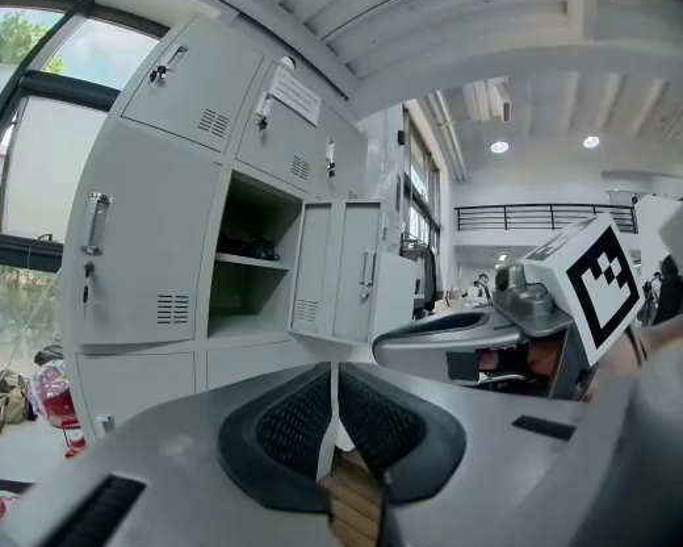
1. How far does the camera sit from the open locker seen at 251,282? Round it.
79 cm
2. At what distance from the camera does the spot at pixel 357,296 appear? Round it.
55 cm
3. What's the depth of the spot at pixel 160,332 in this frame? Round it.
31 cm
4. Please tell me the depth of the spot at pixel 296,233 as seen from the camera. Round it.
64 cm
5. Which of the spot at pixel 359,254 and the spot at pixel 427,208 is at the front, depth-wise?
the spot at pixel 359,254
